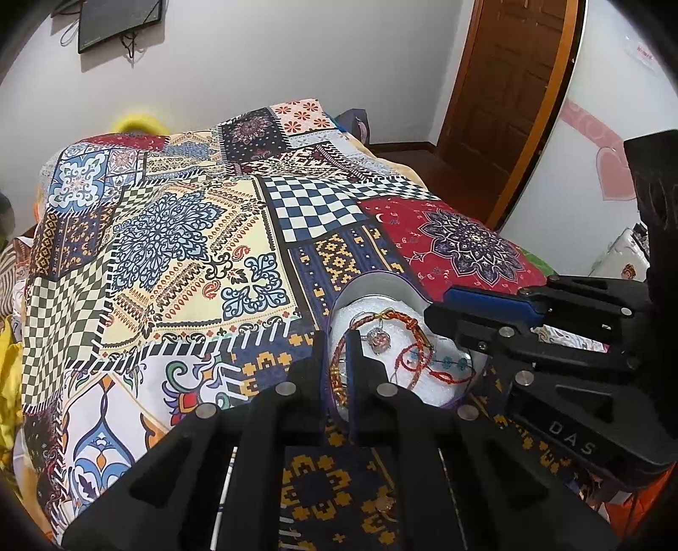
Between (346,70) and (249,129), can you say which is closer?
(249,129)

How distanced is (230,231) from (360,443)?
20.4 centimetres

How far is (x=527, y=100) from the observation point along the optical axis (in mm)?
993

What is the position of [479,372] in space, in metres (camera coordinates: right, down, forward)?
(0.081, 0.057, 0.128)

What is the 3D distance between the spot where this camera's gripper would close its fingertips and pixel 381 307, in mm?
47

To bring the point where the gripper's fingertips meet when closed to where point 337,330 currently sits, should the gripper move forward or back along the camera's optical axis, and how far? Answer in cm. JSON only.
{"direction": "forward", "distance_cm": 2.2}

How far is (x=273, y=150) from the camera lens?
1.650 feet

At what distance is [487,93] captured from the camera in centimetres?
123.4

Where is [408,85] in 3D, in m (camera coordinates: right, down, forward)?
(0.471, -1.285, 1.406)

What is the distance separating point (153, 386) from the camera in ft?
0.39

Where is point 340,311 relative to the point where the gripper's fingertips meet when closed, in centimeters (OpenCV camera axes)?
(0.1, -1.1, 3.2)

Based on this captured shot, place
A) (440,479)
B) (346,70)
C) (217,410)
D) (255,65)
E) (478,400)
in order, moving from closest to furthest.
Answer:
(440,479) → (217,410) → (478,400) → (255,65) → (346,70)

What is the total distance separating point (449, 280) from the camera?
8.10 inches

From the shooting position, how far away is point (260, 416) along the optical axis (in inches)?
2.57

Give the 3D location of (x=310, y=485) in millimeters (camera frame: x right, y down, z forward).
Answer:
(-16, 117, 108)

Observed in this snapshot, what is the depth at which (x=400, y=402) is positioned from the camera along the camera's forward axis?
0.07 m

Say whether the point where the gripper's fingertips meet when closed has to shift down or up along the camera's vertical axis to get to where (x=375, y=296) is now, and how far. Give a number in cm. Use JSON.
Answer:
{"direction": "up", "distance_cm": 2.0}

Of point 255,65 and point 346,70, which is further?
point 346,70

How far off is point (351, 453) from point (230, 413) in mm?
92

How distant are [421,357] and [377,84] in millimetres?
1703

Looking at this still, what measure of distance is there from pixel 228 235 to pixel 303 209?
8.0 cm

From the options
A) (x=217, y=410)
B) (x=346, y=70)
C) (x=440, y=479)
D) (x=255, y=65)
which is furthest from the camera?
(x=346, y=70)

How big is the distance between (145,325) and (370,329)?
158 millimetres

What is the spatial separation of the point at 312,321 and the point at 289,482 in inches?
4.34

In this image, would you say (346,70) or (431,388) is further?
(346,70)

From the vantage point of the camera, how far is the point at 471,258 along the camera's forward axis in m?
0.22

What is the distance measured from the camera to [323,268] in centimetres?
21.0
